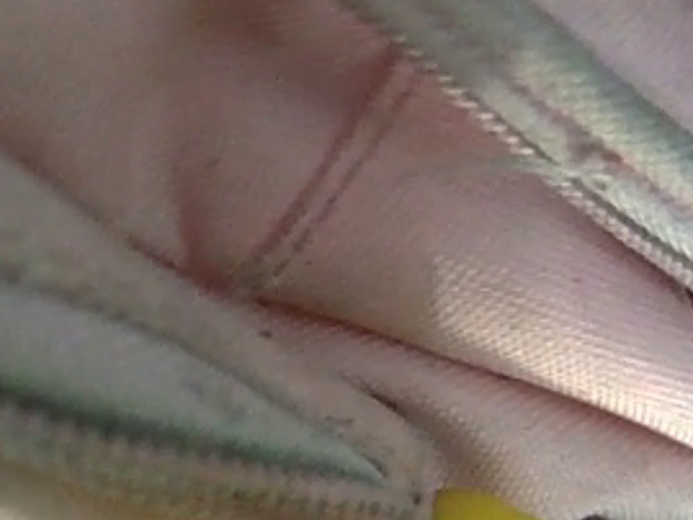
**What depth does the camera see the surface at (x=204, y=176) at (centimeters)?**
roughly 9.1 cm

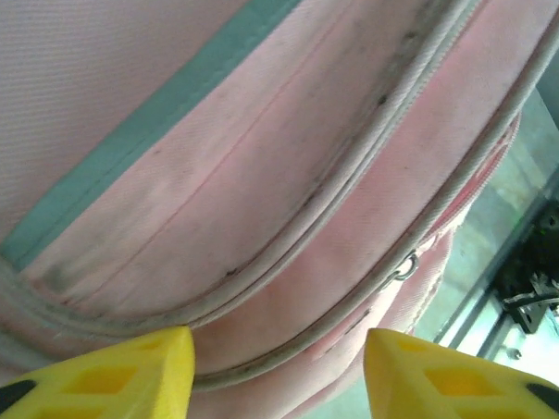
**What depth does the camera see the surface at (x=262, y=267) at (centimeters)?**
roughly 9.7 cm

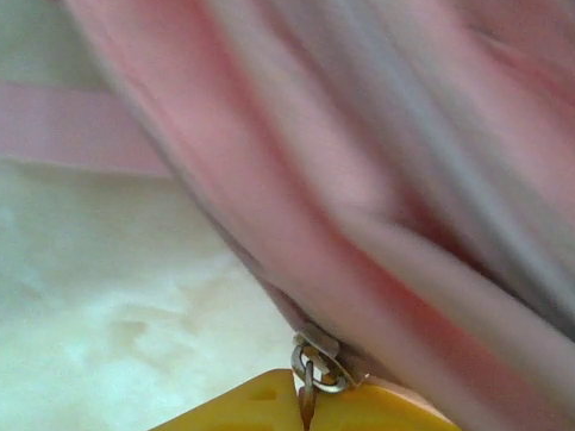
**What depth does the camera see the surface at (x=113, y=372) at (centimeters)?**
roughly 16.4 cm

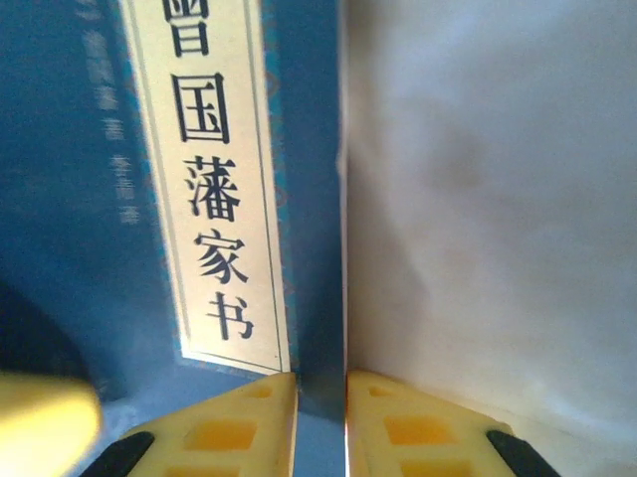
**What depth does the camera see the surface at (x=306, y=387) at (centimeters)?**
roughly 9.0 cm

